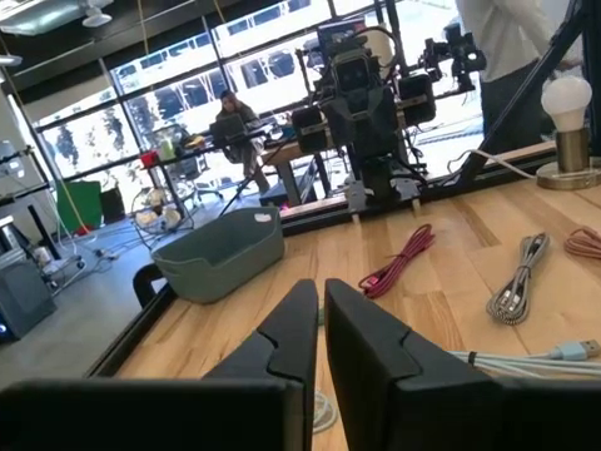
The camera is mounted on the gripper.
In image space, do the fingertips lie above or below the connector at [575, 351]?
above
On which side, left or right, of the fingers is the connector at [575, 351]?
right
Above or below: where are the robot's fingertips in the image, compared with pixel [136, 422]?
above
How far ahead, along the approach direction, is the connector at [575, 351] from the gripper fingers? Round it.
approx. 0.16 m
